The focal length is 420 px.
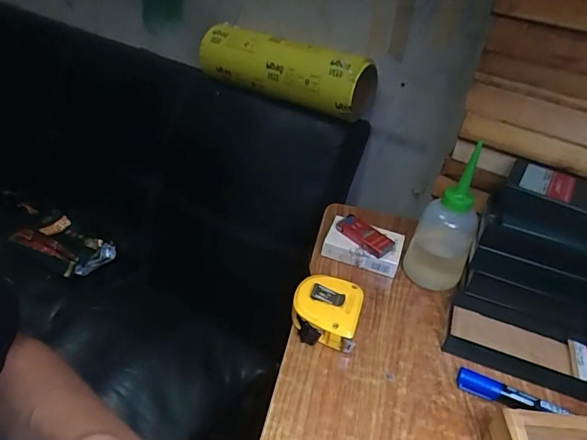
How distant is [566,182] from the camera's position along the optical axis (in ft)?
1.29

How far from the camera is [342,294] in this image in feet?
1.40

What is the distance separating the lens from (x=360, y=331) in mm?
429

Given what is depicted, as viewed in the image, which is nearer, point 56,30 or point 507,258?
point 507,258

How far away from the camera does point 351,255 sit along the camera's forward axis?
0.49 meters

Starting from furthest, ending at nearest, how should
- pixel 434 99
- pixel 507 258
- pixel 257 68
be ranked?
pixel 257 68 → pixel 434 99 → pixel 507 258

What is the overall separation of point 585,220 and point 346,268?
243mm

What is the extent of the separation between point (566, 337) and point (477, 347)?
0.10 meters

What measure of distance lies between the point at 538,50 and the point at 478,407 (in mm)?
323

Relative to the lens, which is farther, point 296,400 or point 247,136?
point 247,136

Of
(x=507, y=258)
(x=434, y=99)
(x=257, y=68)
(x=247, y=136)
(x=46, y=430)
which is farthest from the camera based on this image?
(x=247, y=136)

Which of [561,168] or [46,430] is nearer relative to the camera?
[46,430]

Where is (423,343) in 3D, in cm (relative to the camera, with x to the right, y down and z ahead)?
(13.0, 12.3, 42.4)

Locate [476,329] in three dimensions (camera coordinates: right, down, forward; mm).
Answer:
(185, 111, 431)

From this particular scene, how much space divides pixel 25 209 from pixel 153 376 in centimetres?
62.9

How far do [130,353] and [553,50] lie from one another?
807 millimetres

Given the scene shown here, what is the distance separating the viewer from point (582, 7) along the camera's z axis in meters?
0.35

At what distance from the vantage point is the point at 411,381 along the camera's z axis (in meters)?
0.39

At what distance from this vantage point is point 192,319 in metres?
0.85

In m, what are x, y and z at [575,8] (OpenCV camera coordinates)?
(0.234, -0.176, 0.352)

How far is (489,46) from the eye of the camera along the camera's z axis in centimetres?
40.4

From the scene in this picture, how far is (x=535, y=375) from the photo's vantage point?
0.39 m

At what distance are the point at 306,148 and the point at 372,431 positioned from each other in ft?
1.70
